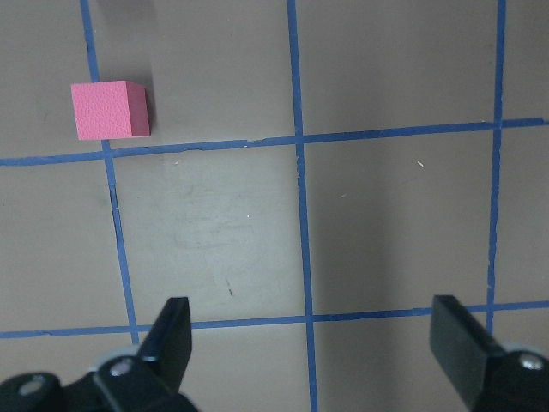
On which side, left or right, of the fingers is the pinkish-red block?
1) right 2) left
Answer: 2
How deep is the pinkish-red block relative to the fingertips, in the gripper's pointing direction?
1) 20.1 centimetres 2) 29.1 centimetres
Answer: 2
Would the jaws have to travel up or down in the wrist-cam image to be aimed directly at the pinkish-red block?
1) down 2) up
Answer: 2
